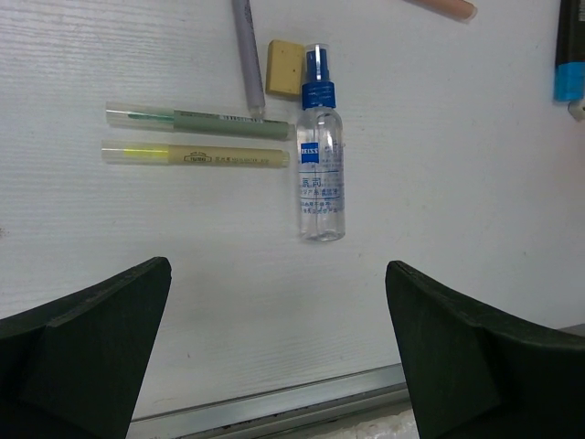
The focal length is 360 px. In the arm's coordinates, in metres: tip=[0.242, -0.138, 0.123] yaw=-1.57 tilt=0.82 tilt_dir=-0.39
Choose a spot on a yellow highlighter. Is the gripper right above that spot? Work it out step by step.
Yellow highlighter: pixel (131, 153)
Where the gripper would land: (222, 229)
Gap right in the picture ≈ -0.056 m
Gap up in the picture ≈ 0.051 m
Picture right, in the arm's axes = (cos(yaw), sin(yaw)) = (cos(-1.57), sin(-1.57)) = (0.001, -1.000)
Picture up, in the arm's axes = (-sin(yaw), cos(yaw)) = (1.000, 0.001)
Move = gap right × picture right + gap up × picture up = -0.056 × (0.001, -1.000) + 0.051 × (1.000, 0.001) = (0.051, 0.056) m
New position = tip + move = (0.242, -0.138) + (0.051, 0.056) = (0.293, -0.082) m
Distance to move = √(0.051² + 0.056²) = 0.076 m
Lined up (within 0.02 m)? 0.076 ≥ 0.02, so no
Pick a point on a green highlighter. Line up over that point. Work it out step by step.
Green highlighter: pixel (121, 114)
Where the gripper would land: (222, 229)
Gap right in the picture ≈ -0.060 m
Gap up in the picture ≈ 0.074 m
Picture right, in the arm's axes = (cos(yaw), sin(yaw)) = (cos(-1.57), sin(-1.57)) = (0.001, -1.000)
Picture up, in the arm's axes = (-sin(yaw), cos(yaw)) = (1.000, 0.001)
Move = gap right × picture right + gap up × picture up = -0.060 × (0.001, -1.000) + 0.074 × (1.000, 0.001) = (0.074, 0.060) m
New position = tip + move = (0.242, -0.138) + (0.074, 0.060) = (0.316, -0.078) m
Distance to move = √(0.074² + 0.060²) = 0.095 m
Lined up to begin with (within 0.02 m)? 0.095 ≥ 0.02, so no
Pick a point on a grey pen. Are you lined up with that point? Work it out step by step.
Grey pen: pixel (244, 17)
Where the gripper would land: (222, 229)
Gap right in the picture ≈ 0.014 m
Gap up in the picture ≈ 0.136 m
Picture right, in the arm's axes = (cos(yaw), sin(yaw)) = (cos(-1.57), sin(-1.57)) = (0.001, -1.000)
Picture up, in the arm's axes = (-sin(yaw), cos(yaw)) = (1.000, 0.001)
Move = gap right × picture right + gap up × picture up = 0.014 × (0.001, -1.000) + 0.136 × (1.000, 0.001) = (0.136, -0.014) m
New position = tip + move = (0.242, -0.138) + (0.136, -0.014) = (0.378, -0.152) m
Distance to move = √(0.136² + (-0.014)²) = 0.137 m
Lined up (within 0.02 m)? 0.137 ≥ 0.02, so no
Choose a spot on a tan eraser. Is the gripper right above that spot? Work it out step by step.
Tan eraser: pixel (285, 55)
Where the gripper would land: (222, 229)
Gap right in the picture ≈ 0.041 m
Gap up in the picture ≈ 0.115 m
Picture right, in the arm's axes = (cos(yaw), sin(yaw)) = (cos(-1.57), sin(-1.57)) = (0.001, -1.000)
Picture up, in the arm's axes = (-sin(yaw), cos(yaw)) = (1.000, 0.001)
Move = gap right × picture right + gap up × picture up = 0.041 × (0.001, -1.000) + 0.115 × (1.000, 0.001) = (0.115, -0.041) m
New position = tip + move = (0.242, -0.138) + (0.115, -0.041) = (0.357, -0.179) m
Distance to move = √(0.115² + (-0.041)²) = 0.122 m
Lined up (within 0.02 m)? 0.122 ≥ 0.02, so no
